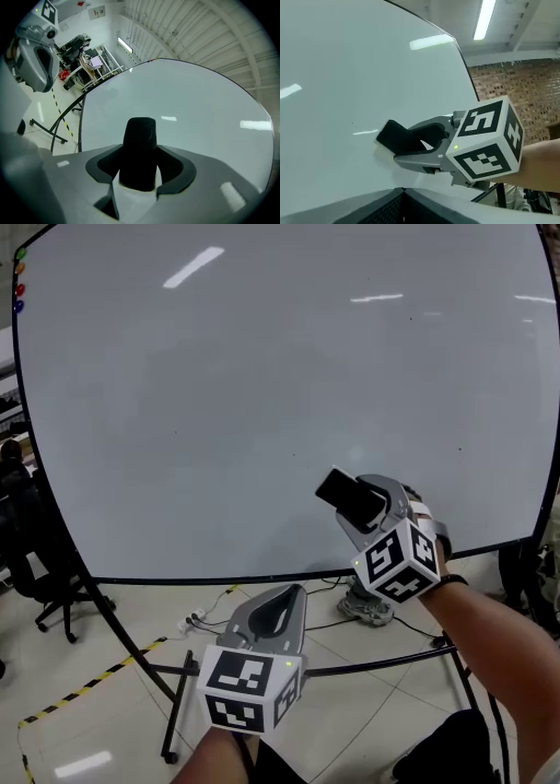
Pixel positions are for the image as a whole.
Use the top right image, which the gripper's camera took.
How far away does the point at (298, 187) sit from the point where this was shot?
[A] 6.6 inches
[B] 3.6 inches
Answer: A
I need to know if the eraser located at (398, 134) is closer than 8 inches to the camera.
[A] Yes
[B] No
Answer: B
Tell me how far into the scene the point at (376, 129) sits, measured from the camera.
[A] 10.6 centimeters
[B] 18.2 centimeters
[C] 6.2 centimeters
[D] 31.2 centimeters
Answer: D
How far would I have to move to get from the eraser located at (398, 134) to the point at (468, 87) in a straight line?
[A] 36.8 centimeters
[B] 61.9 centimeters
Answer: B
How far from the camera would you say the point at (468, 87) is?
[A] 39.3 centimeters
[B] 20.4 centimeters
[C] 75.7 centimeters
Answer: C
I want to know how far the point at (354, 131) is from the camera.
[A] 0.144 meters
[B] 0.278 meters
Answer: B
